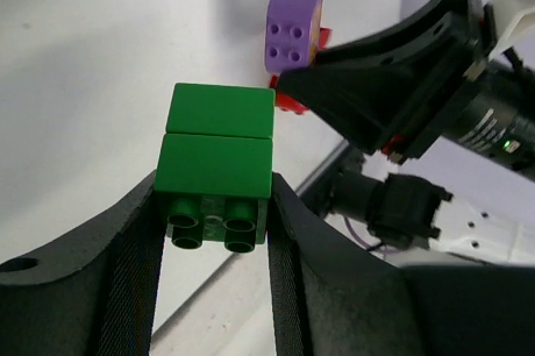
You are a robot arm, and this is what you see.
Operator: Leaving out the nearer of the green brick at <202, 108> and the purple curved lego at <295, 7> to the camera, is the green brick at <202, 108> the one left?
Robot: No.
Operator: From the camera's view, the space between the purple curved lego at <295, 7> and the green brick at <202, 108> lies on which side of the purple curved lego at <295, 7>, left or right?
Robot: Left.
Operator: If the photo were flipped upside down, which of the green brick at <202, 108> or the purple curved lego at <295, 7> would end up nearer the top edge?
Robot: The green brick.
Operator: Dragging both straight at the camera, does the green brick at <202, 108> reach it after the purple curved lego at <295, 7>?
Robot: No.
